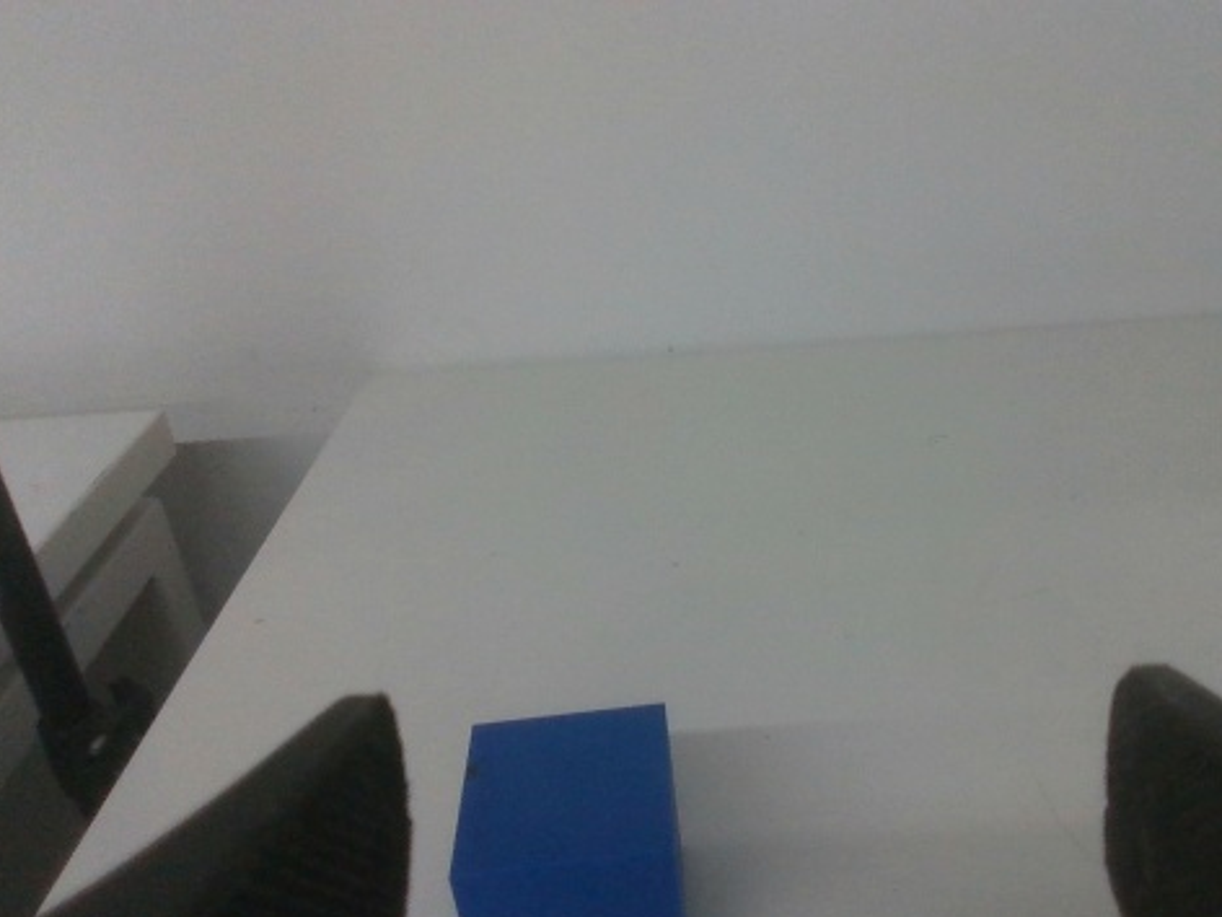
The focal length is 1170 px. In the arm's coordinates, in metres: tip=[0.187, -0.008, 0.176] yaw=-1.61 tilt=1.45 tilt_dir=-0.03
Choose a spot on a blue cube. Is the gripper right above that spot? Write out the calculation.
Blue cube: at (568, 817)
Going straight down, the gripper lands: below the image
Error right in the image ≈ -0.048 m
Error up in the image ≈ 0.117 m
Image right, in the arm's axes = (cos(yaw), sin(yaw)) = (cos(-1.61), sin(-1.61)) = (-0.039, -0.999)
Image up, in the arm's axes = (-sin(yaw), cos(yaw)) = (0.999, -0.039)
Move = error right * image right + error up * image up = -0.048 * (-0.039, -0.999) + 0.117 * (0.999, -0.039) = (0.119, 0.043) m
New position = tip + move = (0.187, -0.008) + (0.119, 0.043) = (0.306, 0.035) m
Length of the move = sqrt(0.119^2 + 0.043^2) = 0.127 m
Lined up (within 0.02 m)? 0.127 >= 0.02, so no
